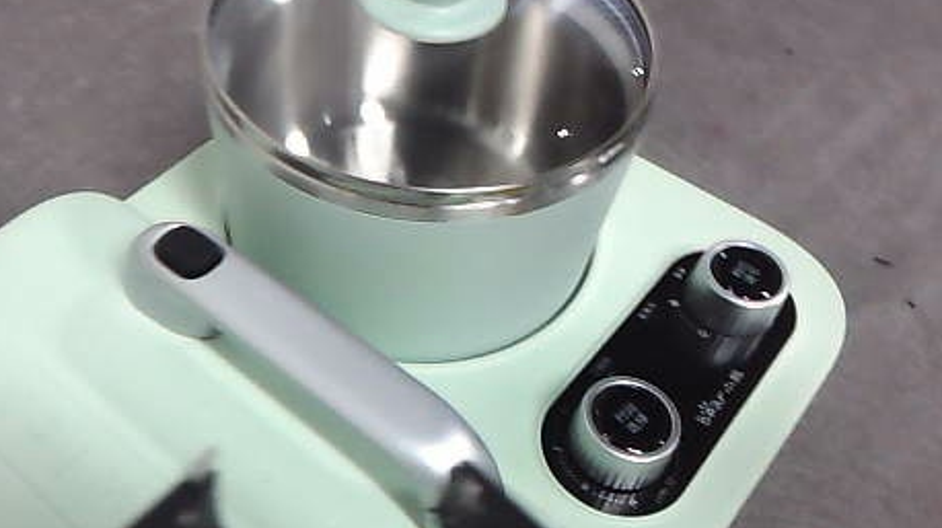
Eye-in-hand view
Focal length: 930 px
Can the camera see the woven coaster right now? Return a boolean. False
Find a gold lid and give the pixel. I can't see the gold lid here.
